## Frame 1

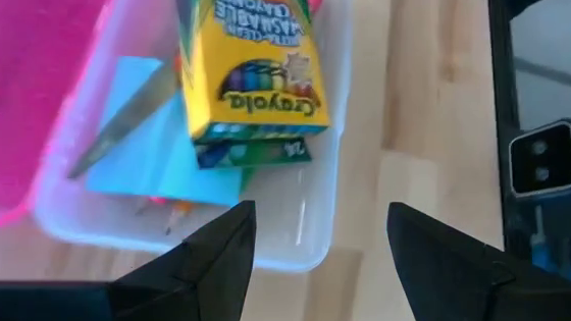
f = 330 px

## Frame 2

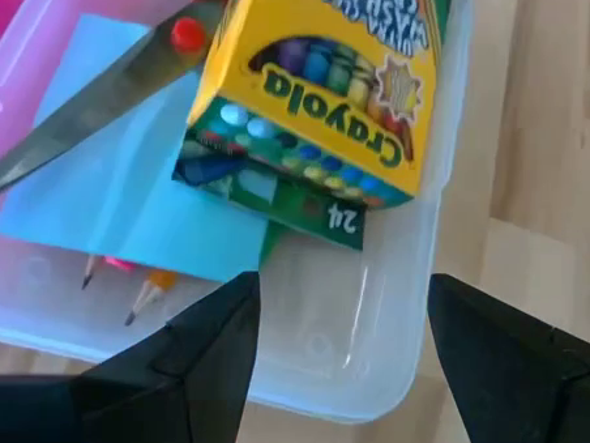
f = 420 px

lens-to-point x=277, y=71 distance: 10.5 cm
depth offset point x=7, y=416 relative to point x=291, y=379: -10.8 cm
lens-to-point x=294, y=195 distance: 12.9 cm
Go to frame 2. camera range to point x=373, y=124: 11.6 cm
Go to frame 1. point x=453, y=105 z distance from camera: 26.5 cm
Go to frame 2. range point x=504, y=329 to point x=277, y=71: 7.7 cm
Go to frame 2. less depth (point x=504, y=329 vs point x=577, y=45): point x=504, y=329
